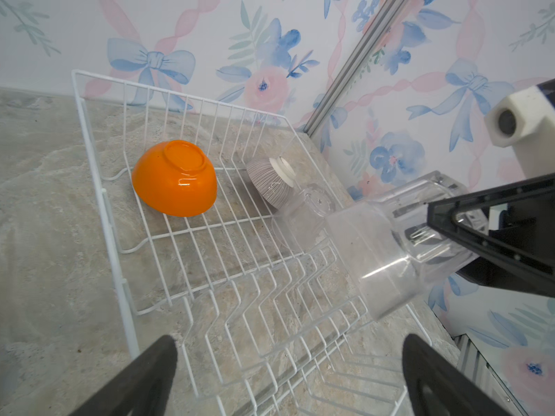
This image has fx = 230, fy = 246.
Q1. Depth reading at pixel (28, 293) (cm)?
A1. 23.6

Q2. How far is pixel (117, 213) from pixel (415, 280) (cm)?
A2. 35.4

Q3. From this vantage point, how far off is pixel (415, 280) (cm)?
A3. 14.8

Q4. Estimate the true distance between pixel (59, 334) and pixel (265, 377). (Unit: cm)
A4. 22.0

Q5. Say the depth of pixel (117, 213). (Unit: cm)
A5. 32.4

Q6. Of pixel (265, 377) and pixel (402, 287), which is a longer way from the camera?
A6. pixel (265, 377)

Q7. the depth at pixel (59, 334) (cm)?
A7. 22.9

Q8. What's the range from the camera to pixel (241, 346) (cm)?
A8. 29.9

